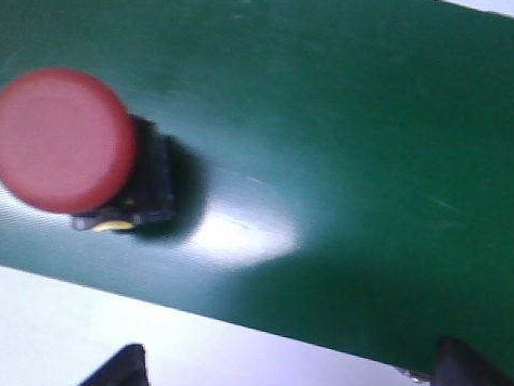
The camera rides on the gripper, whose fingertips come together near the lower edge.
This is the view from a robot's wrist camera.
In this image, the red button sits on the gripper's left.
The remaining forward travel before the fingers are even with the red button is 3.4 centimeters.
For the fingers to point right at the red button, the wrist-cam view says move up.
